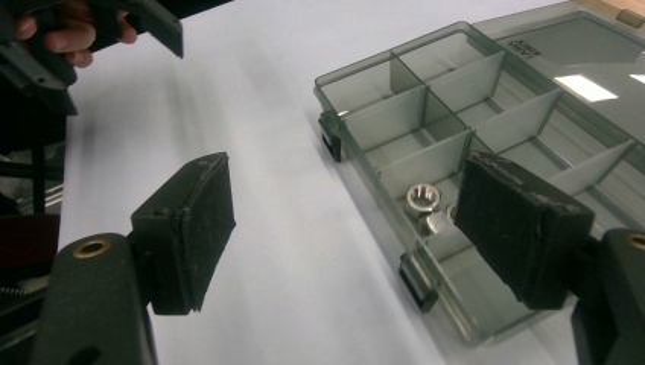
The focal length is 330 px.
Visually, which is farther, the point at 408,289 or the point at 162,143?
the point at 162,143

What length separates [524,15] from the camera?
11.89 inches

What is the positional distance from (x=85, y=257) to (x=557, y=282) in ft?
0.335

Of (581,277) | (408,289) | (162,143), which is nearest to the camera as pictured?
(581,277)

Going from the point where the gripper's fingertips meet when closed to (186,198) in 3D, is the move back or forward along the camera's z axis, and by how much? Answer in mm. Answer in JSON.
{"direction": "back", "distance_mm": 38}

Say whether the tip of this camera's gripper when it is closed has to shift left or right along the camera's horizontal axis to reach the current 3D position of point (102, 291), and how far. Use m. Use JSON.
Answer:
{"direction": "left", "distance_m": 0.048}

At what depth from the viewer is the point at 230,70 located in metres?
0.346

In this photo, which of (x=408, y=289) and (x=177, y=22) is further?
(x=177, y=22)

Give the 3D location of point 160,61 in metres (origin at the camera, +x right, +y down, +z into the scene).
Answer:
(-0.186, -0.141, 0.380)

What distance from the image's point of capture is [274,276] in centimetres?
20.6

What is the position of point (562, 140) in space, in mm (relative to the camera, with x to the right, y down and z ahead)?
(166, -29, 225)

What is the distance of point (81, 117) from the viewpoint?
342 mm

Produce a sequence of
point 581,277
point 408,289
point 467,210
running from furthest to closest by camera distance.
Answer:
point 408,289 → point 467,210 → point 581,277

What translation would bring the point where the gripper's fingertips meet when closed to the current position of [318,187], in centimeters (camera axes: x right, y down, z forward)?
(-1.1, -0.5, 12.7)

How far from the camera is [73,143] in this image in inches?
12.56

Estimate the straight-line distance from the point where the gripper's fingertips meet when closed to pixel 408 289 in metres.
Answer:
0.093

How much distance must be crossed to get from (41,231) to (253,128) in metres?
0.265

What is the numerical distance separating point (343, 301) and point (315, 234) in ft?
0.155

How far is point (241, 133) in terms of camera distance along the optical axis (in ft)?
0.944

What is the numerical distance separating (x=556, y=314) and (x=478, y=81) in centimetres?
15.8

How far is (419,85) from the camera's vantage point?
23.0cm

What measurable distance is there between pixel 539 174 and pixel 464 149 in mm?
56

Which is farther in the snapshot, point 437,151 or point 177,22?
point 177,22

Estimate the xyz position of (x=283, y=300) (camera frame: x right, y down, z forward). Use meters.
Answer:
(-0.022, 0.070, 0.196)

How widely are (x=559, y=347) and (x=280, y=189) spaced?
0.605 feet

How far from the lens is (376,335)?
176mm

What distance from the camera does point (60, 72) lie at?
239 millimetres
